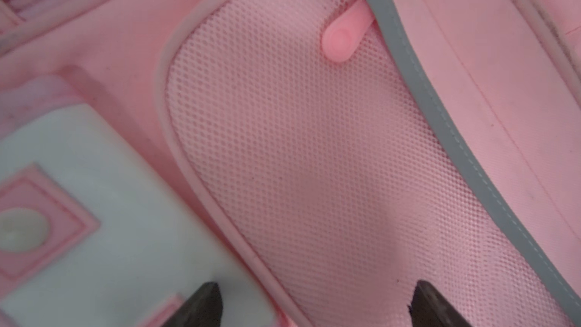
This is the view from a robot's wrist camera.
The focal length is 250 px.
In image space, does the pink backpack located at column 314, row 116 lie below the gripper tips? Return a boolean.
False.
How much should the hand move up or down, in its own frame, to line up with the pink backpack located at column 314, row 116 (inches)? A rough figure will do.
Up: 2 in.
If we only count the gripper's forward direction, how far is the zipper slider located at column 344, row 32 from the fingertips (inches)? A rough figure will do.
Approximately 2 in.
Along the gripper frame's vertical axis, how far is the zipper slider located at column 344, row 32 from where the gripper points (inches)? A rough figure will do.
Up: 3 in.
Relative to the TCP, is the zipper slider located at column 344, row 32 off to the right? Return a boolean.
True
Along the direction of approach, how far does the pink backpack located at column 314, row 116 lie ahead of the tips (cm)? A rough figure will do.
Approximately 4 cm.
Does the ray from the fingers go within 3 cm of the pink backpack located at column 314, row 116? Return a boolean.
False
